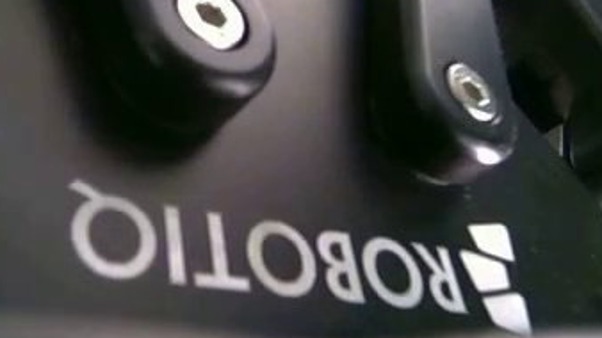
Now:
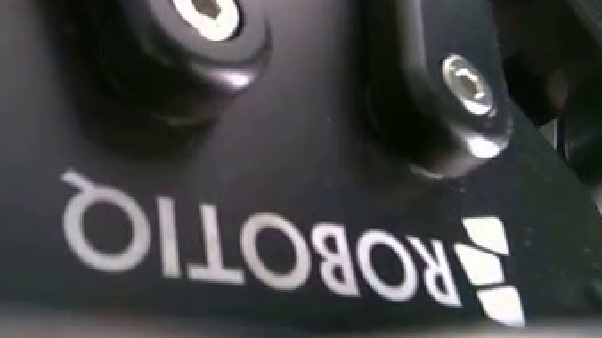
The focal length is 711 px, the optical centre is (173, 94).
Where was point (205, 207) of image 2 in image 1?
moved
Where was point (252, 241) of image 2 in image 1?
moved
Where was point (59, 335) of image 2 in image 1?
moved
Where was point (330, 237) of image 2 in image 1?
moved
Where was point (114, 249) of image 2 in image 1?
moved
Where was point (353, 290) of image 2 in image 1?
moved
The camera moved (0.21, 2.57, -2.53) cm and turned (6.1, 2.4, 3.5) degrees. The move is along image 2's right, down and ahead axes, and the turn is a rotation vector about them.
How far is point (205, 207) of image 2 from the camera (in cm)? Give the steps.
Match in image 1: it moved, so can't triangulate
Depth by eye ≈ 7.2 cm
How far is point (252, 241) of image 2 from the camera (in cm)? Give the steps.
Match in image 1: it moved, so can't triangulate
Depth by eye ≈ 7.2 cm
